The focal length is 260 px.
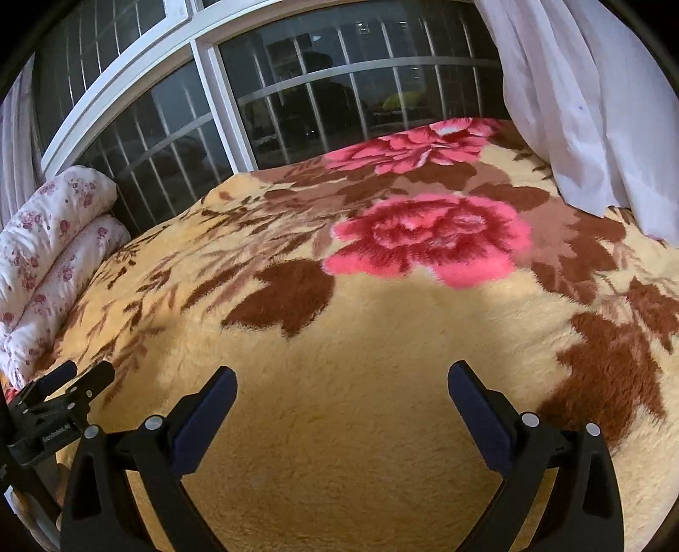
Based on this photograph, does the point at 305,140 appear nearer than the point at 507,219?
No

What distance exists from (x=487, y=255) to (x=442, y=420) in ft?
0.479

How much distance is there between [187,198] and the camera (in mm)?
692

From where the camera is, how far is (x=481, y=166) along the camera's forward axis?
331 mm

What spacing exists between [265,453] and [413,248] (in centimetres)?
19.3

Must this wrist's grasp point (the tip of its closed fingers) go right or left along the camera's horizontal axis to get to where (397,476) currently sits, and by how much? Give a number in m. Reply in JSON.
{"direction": "right", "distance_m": 0.023}

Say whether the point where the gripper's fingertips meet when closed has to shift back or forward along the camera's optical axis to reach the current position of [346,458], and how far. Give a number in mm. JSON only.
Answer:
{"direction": "back", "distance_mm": 23}

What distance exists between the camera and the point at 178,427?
0.207 ft

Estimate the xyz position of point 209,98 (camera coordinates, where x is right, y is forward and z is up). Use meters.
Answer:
(-0.287, 0.389, 0.424)

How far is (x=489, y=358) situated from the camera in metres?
0.124

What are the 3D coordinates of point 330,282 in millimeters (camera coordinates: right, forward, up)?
(-9, 219, 10)

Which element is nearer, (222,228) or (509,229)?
(509,229)

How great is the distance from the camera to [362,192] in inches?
13.50

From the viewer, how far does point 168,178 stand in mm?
637

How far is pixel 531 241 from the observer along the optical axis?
19.4cm

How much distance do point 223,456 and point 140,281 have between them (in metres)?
0.343

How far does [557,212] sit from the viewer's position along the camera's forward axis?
0.215 metres

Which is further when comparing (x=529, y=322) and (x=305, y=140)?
(x=305, y=140)

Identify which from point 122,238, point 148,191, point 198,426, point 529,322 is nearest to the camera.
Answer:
point 198,426

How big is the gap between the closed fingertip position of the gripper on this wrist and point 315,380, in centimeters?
3.0

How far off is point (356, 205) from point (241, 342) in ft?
0.705

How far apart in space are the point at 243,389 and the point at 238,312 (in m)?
0.087

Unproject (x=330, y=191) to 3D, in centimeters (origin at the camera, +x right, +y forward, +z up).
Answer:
(-1.7, 37.4, 15.6)

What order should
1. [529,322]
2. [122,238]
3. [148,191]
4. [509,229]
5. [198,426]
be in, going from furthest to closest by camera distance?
[148,191] > [122,238] > [509,229] > [529,322] > [198,426]

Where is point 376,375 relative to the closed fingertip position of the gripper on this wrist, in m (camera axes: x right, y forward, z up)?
(0.018, 0.013, -0.009)

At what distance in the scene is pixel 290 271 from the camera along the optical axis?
9.53 inches

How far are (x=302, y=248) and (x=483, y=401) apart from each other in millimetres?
226
